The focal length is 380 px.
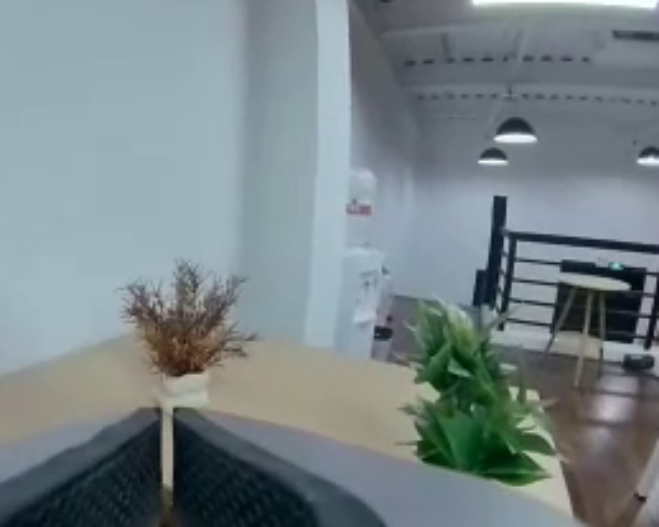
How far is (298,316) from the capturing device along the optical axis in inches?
65.24

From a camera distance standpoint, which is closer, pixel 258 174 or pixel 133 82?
pixel 133 82

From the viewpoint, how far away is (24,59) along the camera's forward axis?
54.5 centimetres

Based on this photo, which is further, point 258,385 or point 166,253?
point 166,253

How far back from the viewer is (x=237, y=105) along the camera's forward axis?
54.74 inches

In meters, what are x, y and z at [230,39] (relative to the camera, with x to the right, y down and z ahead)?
(-0.319, -0.840, 1.281)

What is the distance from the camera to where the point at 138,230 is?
967mm

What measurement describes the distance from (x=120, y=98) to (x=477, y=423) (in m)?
0.988

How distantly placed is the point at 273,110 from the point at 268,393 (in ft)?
3.817

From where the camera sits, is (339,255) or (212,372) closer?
(212,372)

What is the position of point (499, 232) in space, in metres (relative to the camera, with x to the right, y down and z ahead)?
(1.803, -0.289, 4.276)

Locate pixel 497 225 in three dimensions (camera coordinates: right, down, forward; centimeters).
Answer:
(186.4, -38.4, 447.8)

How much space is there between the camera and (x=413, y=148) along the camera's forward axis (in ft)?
18.556

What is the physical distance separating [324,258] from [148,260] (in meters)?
0.886

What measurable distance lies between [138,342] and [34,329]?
0.946 feet

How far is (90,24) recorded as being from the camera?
0.687 metres

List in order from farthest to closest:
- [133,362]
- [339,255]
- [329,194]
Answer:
[339,255]
[329,194]
[133,362]

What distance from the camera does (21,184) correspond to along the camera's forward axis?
59.8 centimetres

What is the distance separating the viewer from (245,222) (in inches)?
61.62

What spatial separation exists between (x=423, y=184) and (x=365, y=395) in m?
5.220

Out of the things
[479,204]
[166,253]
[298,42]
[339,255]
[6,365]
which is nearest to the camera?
[6,365]

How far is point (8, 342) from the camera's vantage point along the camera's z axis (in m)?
0.616

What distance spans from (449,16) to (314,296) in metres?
2.952
